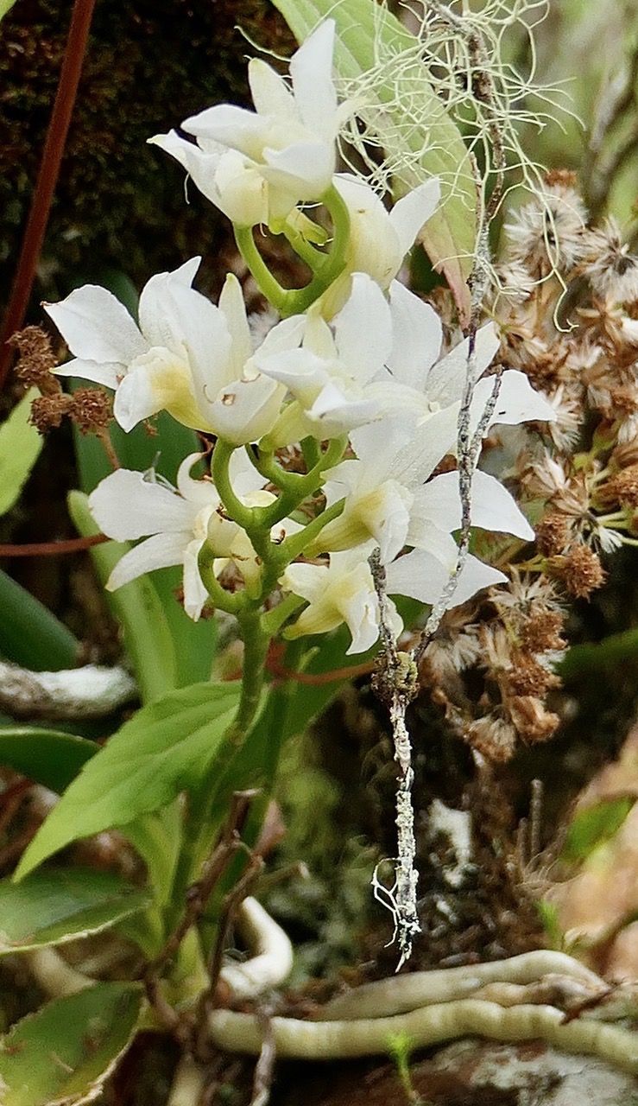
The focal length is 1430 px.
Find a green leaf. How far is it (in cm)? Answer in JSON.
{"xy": [140, 767], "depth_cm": 31.8}
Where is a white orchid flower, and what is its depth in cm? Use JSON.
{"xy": [414, 456], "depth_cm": 26.6}
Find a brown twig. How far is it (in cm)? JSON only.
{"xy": [203, 884], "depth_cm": 34.7}
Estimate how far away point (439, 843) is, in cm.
44.6
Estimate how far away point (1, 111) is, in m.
0.393
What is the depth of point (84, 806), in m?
0.310
